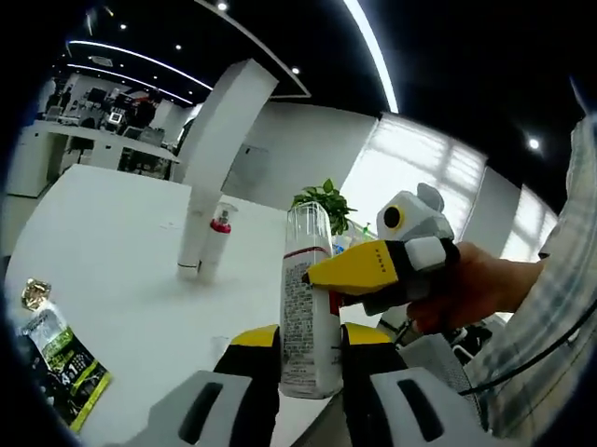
> does the thick white column at [224, 121] sit closer to the lens than the spray bottle at [308, 307] does
True or false?
false
> does the spot at pixel [365, 81] sit closer to the lens than the spot at pixel [178, 118] does
True or false?
true
> does the spot at pixel [349, 161] sit closer to the lens than the spot at pixel [197, 291] does
True or false?
false
> does the spot at pixel [199, 158] sit closer to the lens than the spot at pixel [259, 280] does
True or false?
false
> Report the depth value at the spot at pixel [438, 166].
2.05 m
> How far from the thick white column at [224, 121] is the spray bottle at [308, 307]?
2.91 m
> How far would I have to move to get from the spot at pixel [259, 280] to the spot at pixel [438, 166] in a straight line?
2.64 m
> Next, the distance between the spot at pixel [365, 81] and the spot at pixel [199, 158].
2.58 m
